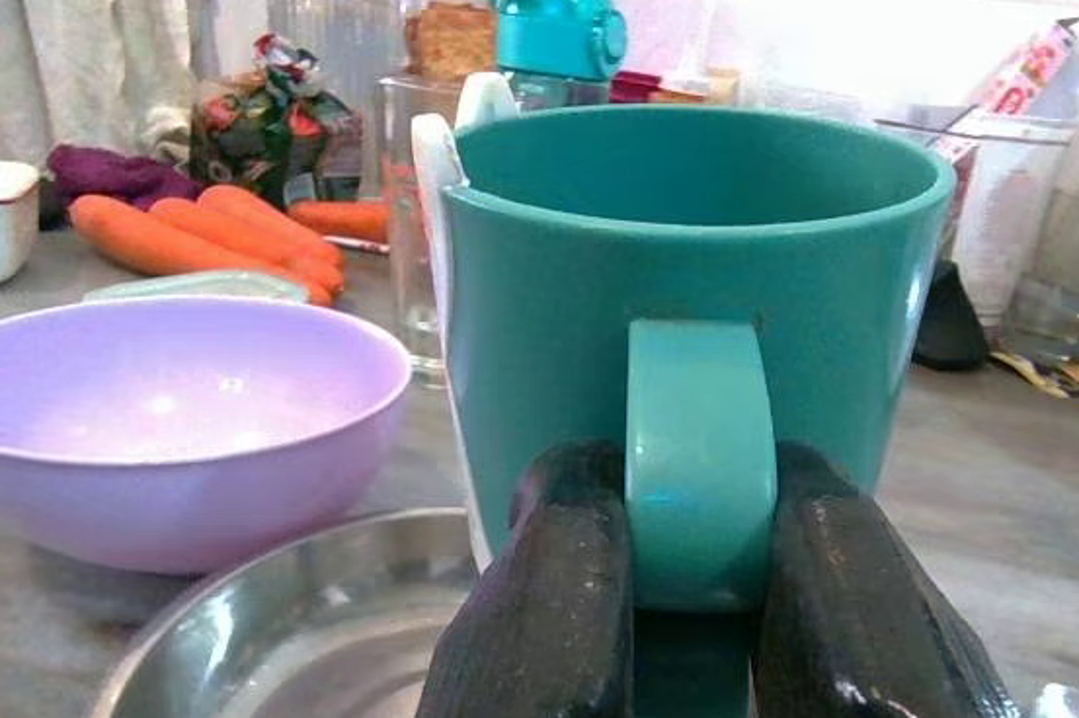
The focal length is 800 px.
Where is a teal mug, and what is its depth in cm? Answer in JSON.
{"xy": [687, 285], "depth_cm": 8.8}
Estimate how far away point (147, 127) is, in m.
0.823
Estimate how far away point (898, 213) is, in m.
0.095
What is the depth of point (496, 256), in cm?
9.6
